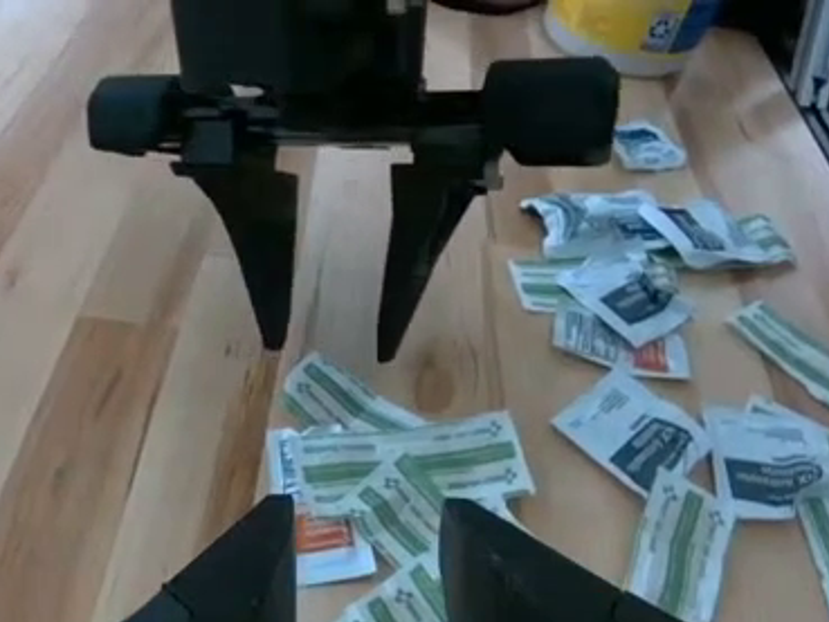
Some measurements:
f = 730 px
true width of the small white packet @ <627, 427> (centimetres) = 5
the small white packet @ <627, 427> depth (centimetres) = 30
